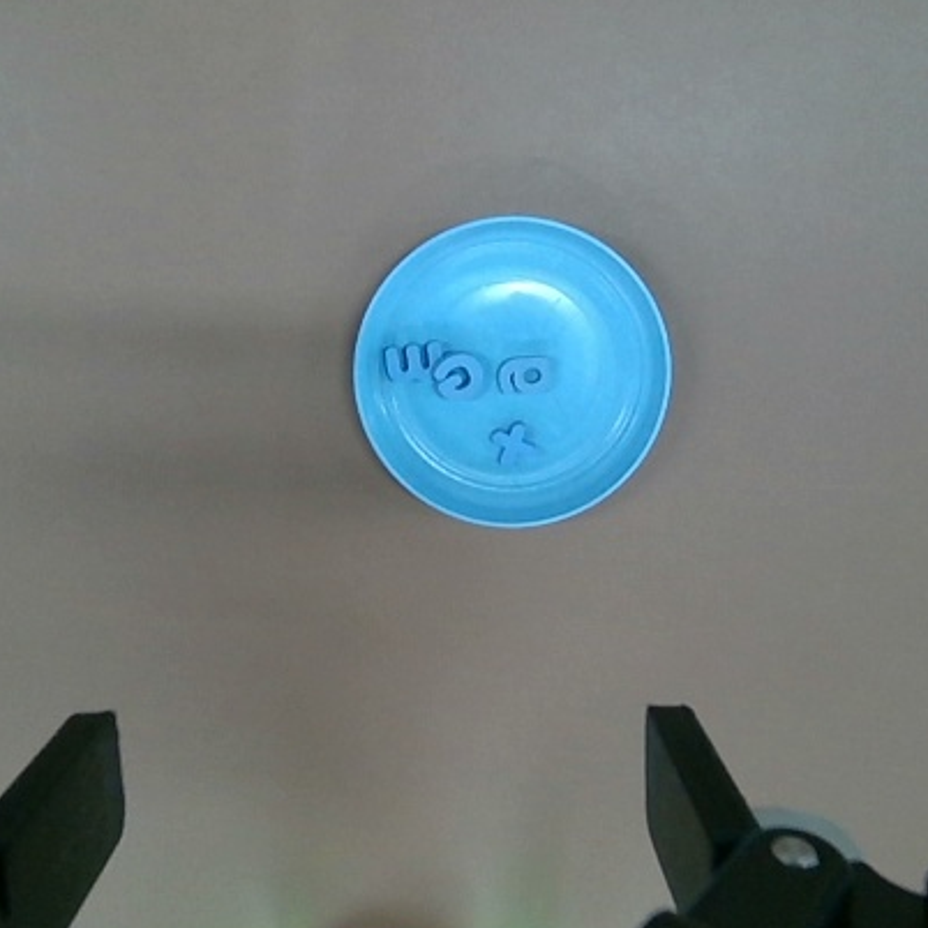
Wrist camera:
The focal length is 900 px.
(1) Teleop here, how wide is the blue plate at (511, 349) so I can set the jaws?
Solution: 19.8 cm.
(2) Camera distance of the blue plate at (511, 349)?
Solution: 57.7 cm.
